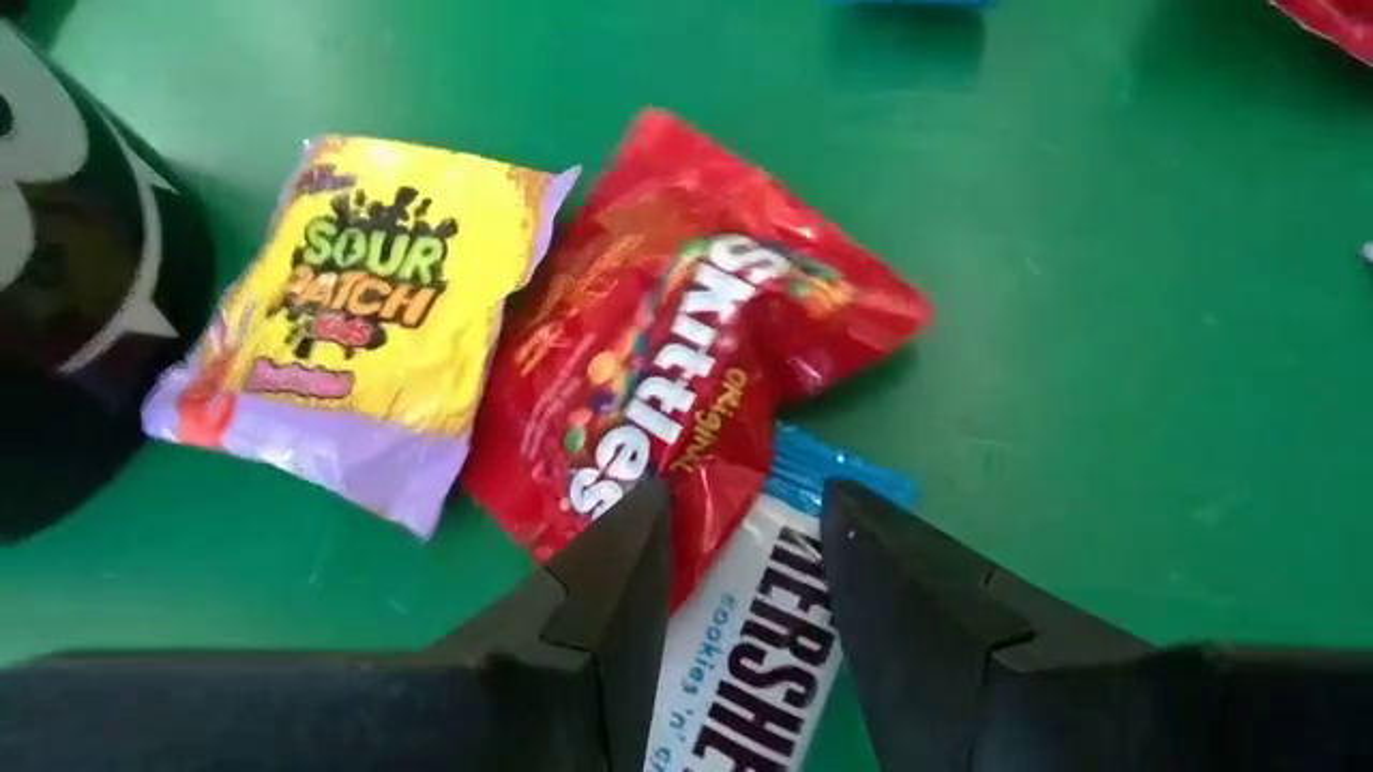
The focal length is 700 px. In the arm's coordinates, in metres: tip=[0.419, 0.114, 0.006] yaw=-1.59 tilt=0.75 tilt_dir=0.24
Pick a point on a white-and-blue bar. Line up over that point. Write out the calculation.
White-and-blue bar: pixel (741, 642)
Going straight down, the gripper lands at: (763, 522)
Error right in the image ≈ -0.005 m
Error up in the image ≈ -0.019 m
Image right, in the arm's axes = (cos(yaw), sin(yaw)) = (cos(-1.59), sin(-1.59)) = (-0.019, -1.000)
Image up, in the arm's axes = (-sin(yaw), cos(yaw)) = (1.000, -0.019)
Move = error right * image right + error up * image up = -0.005 * (-0.019, -1.000) + (-0.019) * (1.000, -0.019) = (-0.019, 0.005) m
New position = tip + move = (0.419, 0.114) + (-0.019, 0.005) = (0.400, 0.119) m
Distance to move = sqrt((-0.019)^2 + 0.005^2) = 0.01965 m
Lined up before the move (within 0.02 m)? 0.01965 < 0.02, so yes
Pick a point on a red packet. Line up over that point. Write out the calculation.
Red packet: pixel (666, 367)
Going straight down, the gripper lands at: (763, 522)
Error right in the image ≈ -0.014 m
Error up in the image ≈ 0.025 m
Image right, in the arm's axes = (cos(yaw), sin(yaw)) = (cos(-1.59), sin(-1.59)) = (-0.019, -1.000)
Image up, in the arm's axes = (-sin(yaw), cos(yaw)) = (1.000, -0.019)
Move = error right * image right + error up * image up = -0.014 * (-0.019, -1.000) + 0.025 * (1.000, -0.019) = (0.025, 0.014) m
New position = tip + move = (0.419, 0.114) + (0.025, 0.014) = (0.444, 0.128) m
Distance to move = sqrt(0.025^2 + 0.014^2) = 0.029 m
Lined up before the move (within 0.02 m)? 0.029 >= 0.02, so no
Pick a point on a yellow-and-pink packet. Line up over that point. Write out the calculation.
Yellow-and-pink packet: pixel (365, 301)
Going straight down, the gripper lands at: (763, 522)
Error right in the image ≈ -0.080 m
Error up in the image ≈ 0.047 m
Image right, in the arm's axes = (cos(yaw), sin(yaw)) = (cos(-1.59), sin(-1.59)) = (-0.019, -1.000)
Image up, in the arm's axes = (-sin(yaw), cos(yaw)) = (1.000, -0.019)
Move = error right * image right + error up * image up = -0.080 * (-0.019, -1.000) + 0.047 * (1.000, -0.019) = (0.049, 0.079) m
New position = tip + move = (0.419, 0.114) + (0.049, 0.079) = (0.468, 0.193) m
Distance to move = sqrt(0.049^2 + 0.079^2) = 0.093 m
Lined up before the move (within 0.02 m)? 0.093 >= 0.02, so no
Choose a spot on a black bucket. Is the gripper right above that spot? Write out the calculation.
Black bucket: pixel (65, 301)
Going straight down, the gripper lands at: (763, 522)
Error right in the image ≈ -0.123 m
Error up in the image ≈ 0.040 m
Image right, in the arm's axes = (cos(yaw), sin(yaw)) = (cos(-1.59), sin(-1.59)) = (-0.019, -1.000)
Image up, in the arm's axes = (-sin(yaw), cos(yaw)) = (1.000, -0.019)
Move = error right * image right + error up * image up = -0.123 * (-0.019, -1.000) + 0.040 * (1.000, -0.019) = (0.042, 0.122) m
New position = tip + move = (0.419, 0.114) + (0.042, 0.122) = (0.461, 0.236) m
Distance to move = sqrt(0.042^2 + 0.122^2) = 0.129 m
Lined up (within 0.02 m)? 0.129 >= 0.02, so no
